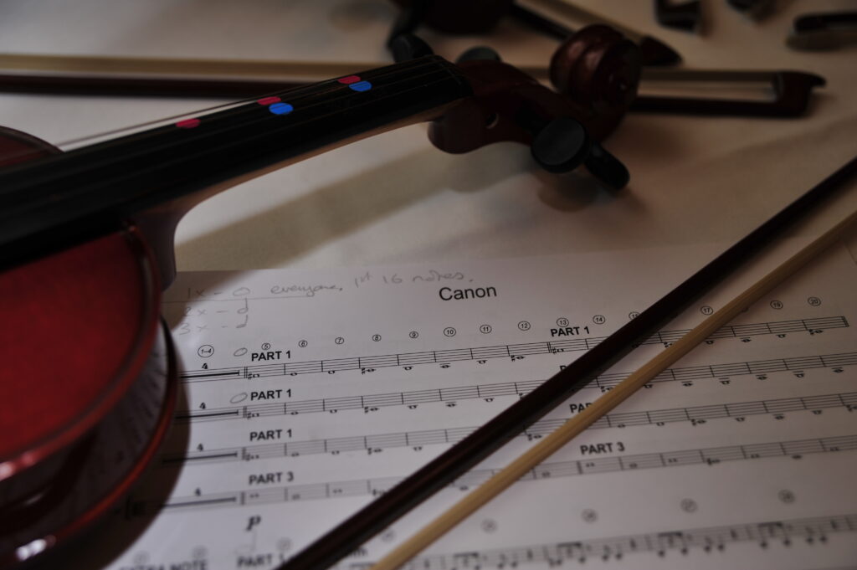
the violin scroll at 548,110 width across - 0.046 metres
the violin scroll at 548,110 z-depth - 0.414 metres
